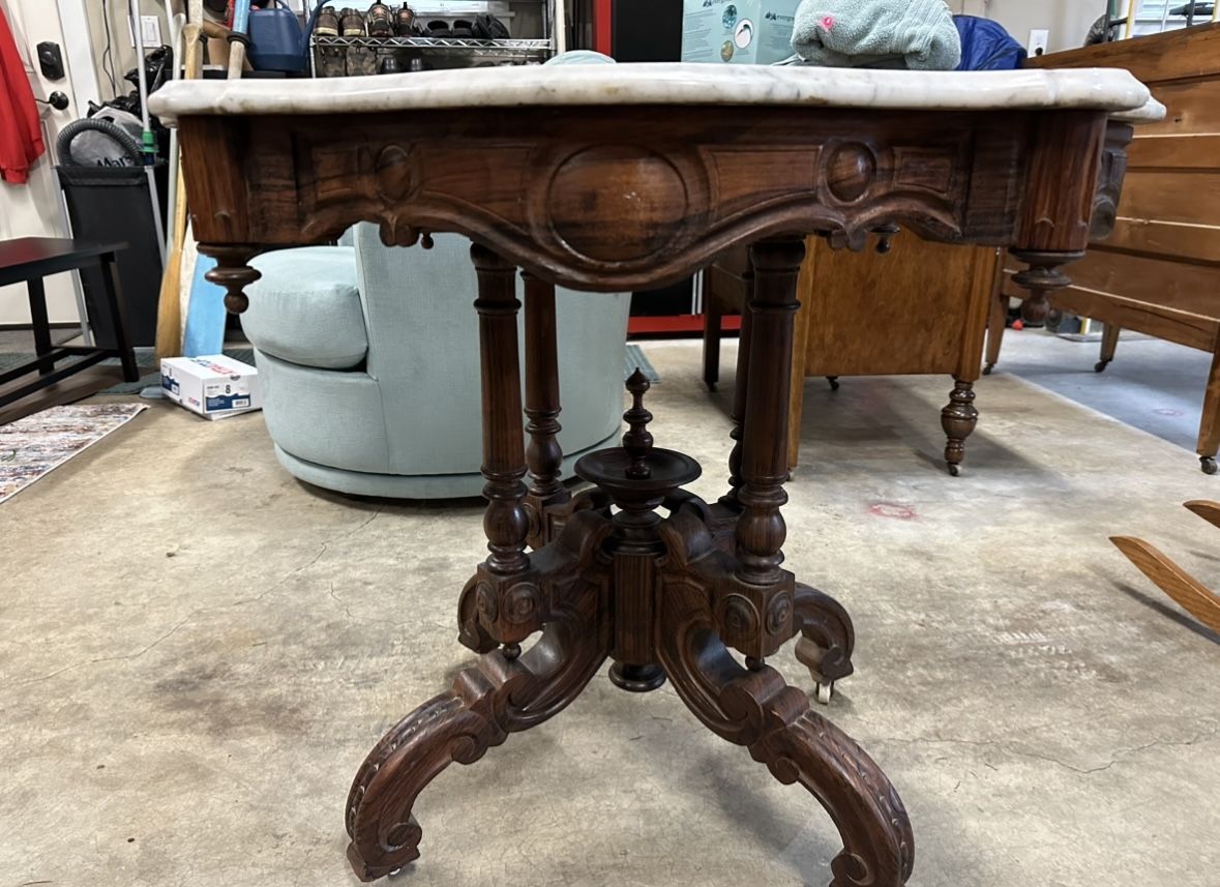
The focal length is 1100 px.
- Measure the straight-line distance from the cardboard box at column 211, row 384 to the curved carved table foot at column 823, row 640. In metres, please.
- Roughly 1.469 m.
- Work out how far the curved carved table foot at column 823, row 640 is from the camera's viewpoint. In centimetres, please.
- Roughly 116.3 cm.
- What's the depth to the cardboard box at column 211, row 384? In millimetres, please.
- Roughly 2177 mm.
